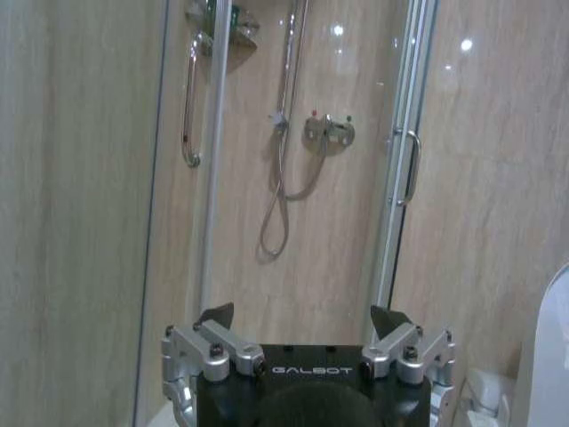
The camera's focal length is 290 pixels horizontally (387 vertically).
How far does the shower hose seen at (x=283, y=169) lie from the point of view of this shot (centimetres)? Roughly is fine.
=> about 116 centimetres
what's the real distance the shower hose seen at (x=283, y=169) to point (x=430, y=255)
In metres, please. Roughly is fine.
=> about 0.62 metres
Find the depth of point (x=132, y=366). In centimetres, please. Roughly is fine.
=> about 98 centimetres
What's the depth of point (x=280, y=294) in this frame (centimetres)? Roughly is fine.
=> about 117 centimetres
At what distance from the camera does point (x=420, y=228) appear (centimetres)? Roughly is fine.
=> about 110 centimetres
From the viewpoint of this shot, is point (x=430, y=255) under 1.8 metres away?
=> yes
